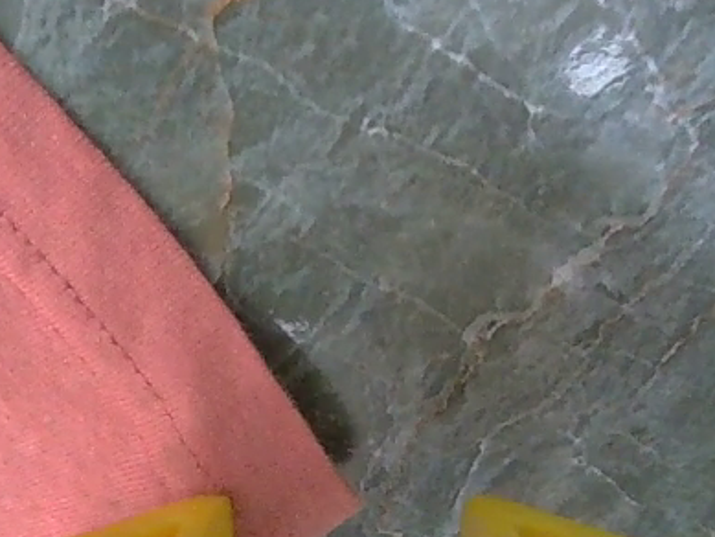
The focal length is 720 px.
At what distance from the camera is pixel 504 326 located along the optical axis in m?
0.098

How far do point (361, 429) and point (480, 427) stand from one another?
18 millimetres

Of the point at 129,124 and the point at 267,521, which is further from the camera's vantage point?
the point at 267,521

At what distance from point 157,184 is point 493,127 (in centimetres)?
4.0

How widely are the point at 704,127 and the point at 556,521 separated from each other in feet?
0.164

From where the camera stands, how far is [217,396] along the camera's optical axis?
98 millimetres

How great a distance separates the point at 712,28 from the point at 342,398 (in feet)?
0.214

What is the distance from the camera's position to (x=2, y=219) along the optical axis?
0.085 m

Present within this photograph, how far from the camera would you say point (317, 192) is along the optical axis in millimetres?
87

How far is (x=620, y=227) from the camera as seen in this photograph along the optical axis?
0.303ft

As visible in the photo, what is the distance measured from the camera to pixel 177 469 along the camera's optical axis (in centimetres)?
10.2

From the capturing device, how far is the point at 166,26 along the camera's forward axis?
0.251ft

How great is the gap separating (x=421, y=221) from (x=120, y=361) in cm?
4.4

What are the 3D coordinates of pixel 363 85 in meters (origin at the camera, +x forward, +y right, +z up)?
(0.081, 0.001, 0.021)

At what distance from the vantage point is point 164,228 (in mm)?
87

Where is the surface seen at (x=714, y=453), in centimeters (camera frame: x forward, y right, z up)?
(11.2, 5.5, -2.9)

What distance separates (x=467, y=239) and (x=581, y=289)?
0.018 m

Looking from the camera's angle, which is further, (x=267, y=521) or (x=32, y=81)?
(x=267, y=521)

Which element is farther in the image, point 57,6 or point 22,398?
point 22,398

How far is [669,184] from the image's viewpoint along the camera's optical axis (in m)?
0.090

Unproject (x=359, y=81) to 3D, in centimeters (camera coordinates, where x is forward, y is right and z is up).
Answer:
(8.1, 0.0, 2.1)
